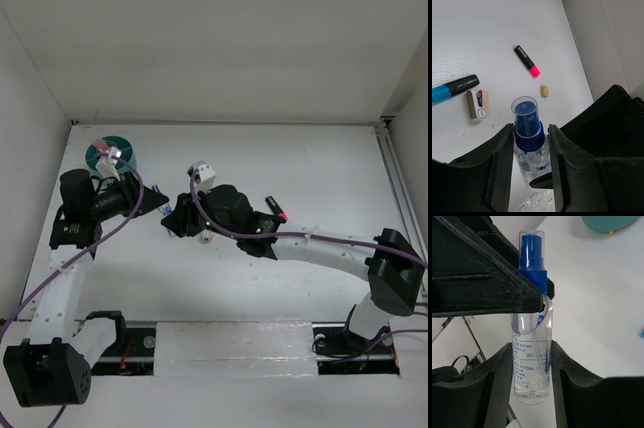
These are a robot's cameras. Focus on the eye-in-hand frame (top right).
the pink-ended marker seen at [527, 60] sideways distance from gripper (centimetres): left by 2.8
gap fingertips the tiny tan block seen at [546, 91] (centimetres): 40.6
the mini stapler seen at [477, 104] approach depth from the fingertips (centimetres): 14.4
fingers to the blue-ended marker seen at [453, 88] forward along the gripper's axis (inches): 6.0
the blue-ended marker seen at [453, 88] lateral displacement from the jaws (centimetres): left by 15.6
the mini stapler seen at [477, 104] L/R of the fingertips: left
